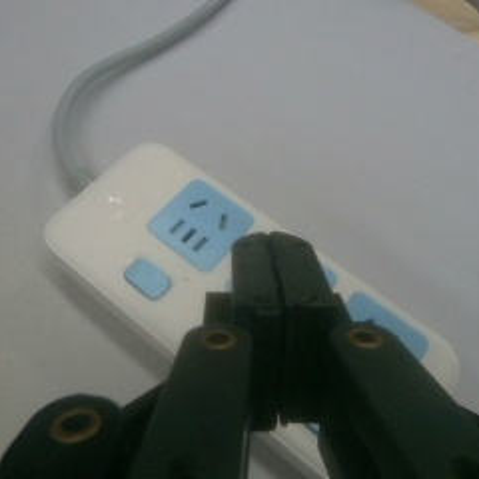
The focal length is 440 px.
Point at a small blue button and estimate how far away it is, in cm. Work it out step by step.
Location: (146, 278)
Edge pixels: (131, 263), (162, 294)
Span in pixels = sqrt((162 - 131)^2 + (294 - 263)^2) = 44 px
Physical span ≈ 1.8 cm
Depth = focal length * physical span / span in pixels = 440 * 1.8 / 44 = 18.0 cm
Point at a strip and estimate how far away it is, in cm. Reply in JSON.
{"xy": [136, 234], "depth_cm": 18.1}
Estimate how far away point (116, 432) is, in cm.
5.7
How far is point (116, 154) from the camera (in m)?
0.24
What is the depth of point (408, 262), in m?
0.22
